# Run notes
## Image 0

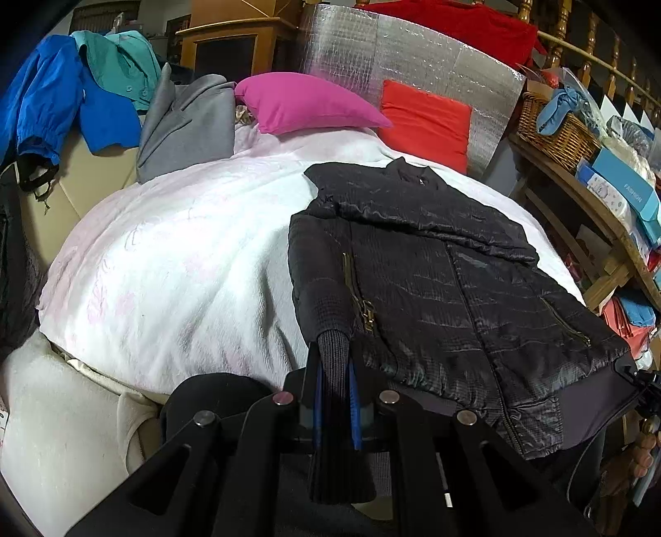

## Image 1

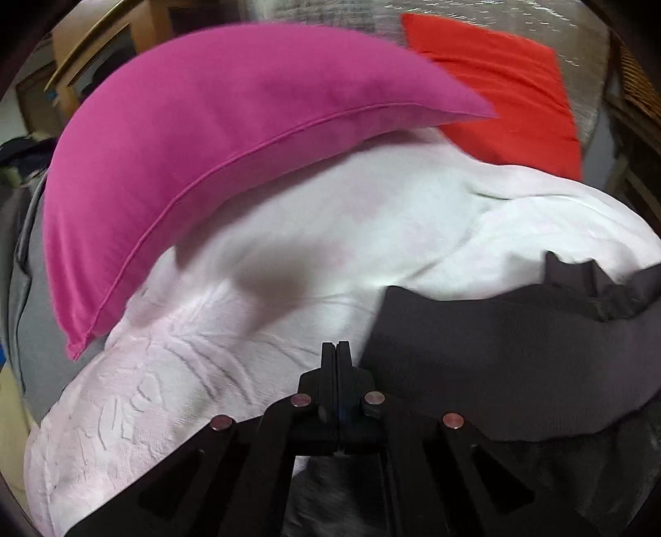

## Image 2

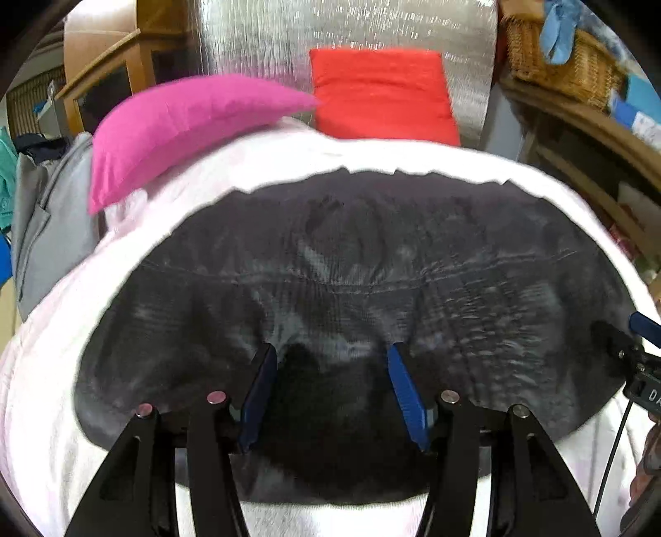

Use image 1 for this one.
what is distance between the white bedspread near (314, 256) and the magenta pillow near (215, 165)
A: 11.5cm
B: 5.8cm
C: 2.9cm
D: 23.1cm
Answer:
A: 11.5cm
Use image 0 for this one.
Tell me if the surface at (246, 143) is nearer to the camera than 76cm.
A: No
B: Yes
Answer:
B: Yes
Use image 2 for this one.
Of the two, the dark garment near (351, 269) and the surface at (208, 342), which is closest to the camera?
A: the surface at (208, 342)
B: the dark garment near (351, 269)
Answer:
A: the surface at (208, 342)
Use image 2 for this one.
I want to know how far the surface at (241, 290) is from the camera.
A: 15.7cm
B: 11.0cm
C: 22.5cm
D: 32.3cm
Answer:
A: 15.7cm
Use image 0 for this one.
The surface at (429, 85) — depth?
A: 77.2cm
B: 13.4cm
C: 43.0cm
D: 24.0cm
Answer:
A: 77.2cm
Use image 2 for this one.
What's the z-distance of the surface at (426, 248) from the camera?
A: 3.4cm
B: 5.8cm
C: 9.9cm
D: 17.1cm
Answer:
D: 17.1cm
